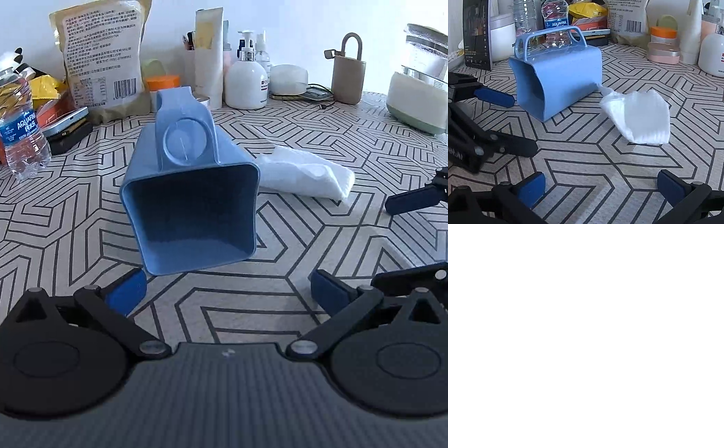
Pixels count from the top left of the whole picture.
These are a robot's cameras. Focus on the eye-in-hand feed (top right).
What is the distance between the camera and the dark tablet at (478, 18) in millimeters?
370
For this image, determine the depth of the container at (558, 79). [millimeters]
214
How far is the cloth at (639, 115) from where the picture was taken in millimeters?
193
How much more distant from the viewpoint is the surface at (671, 92) than the surface at (643, 214) in millimeters?
142
Where along the depth axis is the surface at (487, 153), counting from the camera in millimeters?
135
At what distance from the camera does the surface at (536, 14) appear in millimeters?
477
Can you tell how far the surface at (564, 66) is from the camera in millimeters?
214
